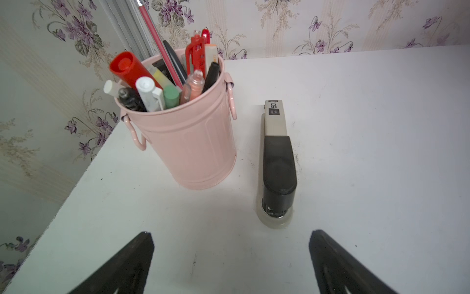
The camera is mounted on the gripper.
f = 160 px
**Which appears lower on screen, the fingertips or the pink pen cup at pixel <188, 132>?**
The fingertips are lower in the photo.

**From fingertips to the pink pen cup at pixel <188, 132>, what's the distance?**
The gap from the gripper tips to the pink pen cup at pixel <188, 132> is around 7.7 cm.

